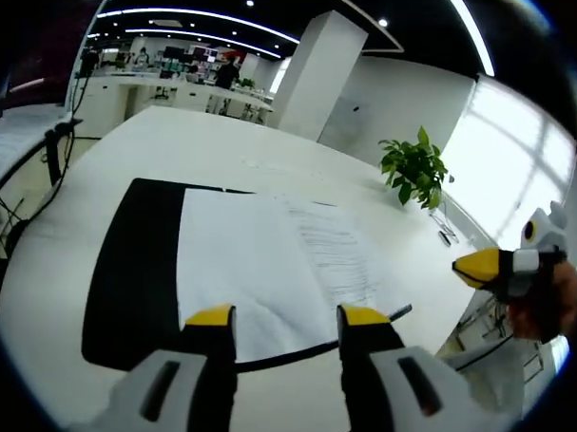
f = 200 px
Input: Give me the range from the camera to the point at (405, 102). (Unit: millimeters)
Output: 2296 mm
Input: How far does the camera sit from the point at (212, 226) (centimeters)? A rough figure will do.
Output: 29 cm
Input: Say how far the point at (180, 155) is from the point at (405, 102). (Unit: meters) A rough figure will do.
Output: 3.19 m
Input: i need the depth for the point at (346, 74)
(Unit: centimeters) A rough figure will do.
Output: 240 cm
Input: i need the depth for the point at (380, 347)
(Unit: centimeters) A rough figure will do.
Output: 6 cm
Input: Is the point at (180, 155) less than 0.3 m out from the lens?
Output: No
